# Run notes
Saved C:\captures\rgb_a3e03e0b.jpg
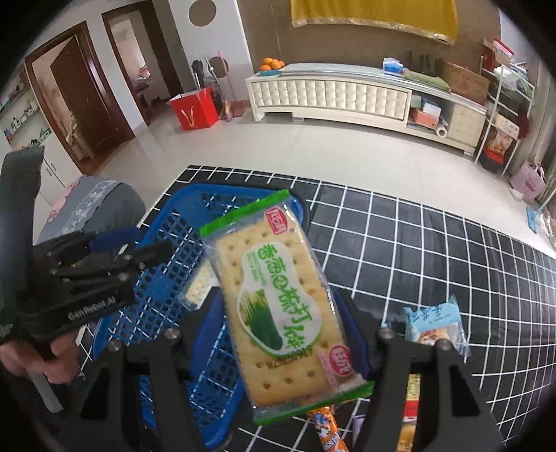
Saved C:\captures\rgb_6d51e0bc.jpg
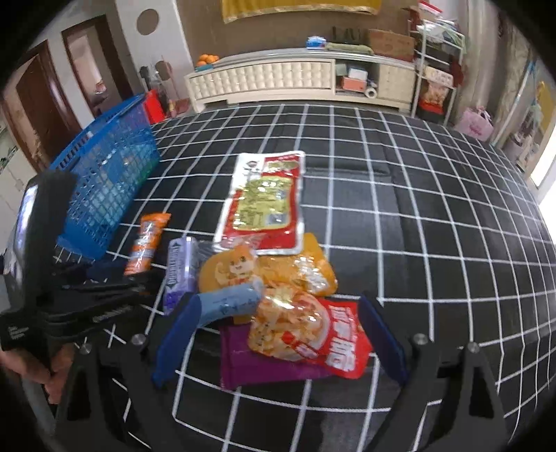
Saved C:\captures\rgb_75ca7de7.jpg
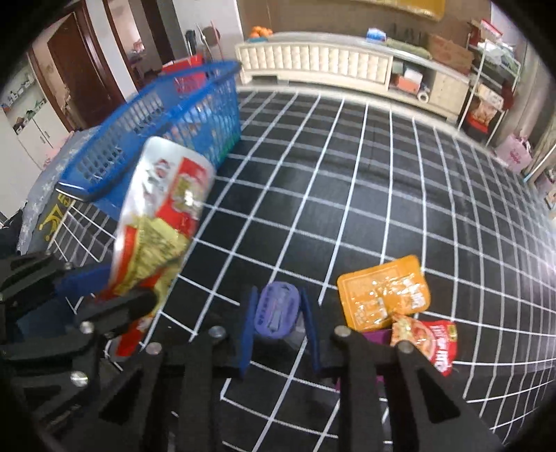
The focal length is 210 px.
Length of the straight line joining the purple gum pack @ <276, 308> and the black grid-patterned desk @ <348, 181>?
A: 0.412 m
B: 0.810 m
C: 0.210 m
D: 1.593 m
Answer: C
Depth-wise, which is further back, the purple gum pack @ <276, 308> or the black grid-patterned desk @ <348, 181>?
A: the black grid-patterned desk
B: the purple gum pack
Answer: A
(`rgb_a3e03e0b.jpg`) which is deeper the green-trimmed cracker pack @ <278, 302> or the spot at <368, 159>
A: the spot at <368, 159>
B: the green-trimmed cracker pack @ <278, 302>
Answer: A
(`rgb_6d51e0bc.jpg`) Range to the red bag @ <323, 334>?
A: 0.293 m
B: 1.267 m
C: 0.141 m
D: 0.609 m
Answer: C
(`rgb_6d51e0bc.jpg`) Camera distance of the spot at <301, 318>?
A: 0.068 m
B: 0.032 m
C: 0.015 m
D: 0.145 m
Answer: D
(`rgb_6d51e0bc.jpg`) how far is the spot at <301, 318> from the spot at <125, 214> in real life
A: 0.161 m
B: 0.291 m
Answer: B
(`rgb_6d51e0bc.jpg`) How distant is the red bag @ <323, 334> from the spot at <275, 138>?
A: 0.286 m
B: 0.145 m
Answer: A
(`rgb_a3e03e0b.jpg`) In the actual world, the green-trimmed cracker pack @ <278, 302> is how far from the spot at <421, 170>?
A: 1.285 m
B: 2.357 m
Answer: A
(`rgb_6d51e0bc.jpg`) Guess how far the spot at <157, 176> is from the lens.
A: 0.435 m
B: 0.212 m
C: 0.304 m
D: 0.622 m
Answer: C
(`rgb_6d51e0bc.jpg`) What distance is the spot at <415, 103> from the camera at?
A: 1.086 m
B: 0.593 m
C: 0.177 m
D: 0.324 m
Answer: A
